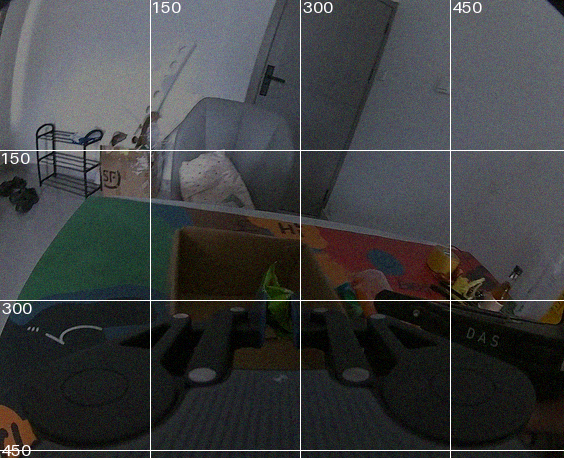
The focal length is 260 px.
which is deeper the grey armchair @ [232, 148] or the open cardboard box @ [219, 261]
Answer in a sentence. The grey armchair, it's more distant.
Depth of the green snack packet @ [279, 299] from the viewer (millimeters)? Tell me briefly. Maybe 138 mm.
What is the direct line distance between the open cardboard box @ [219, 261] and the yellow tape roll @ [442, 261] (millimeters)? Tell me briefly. 523 mm or so.
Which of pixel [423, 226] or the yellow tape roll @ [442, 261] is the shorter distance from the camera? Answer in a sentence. It looks like the yellow tape roll @ [442, 261] is nearer.
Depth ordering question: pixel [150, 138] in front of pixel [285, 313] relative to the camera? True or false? false
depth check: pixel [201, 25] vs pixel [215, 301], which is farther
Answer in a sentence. Pixel [201, 25] is deeper.
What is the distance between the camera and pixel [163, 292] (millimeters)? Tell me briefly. 307 mm from the camera.
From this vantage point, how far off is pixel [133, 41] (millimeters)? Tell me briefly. Estimated at 1223 mm.
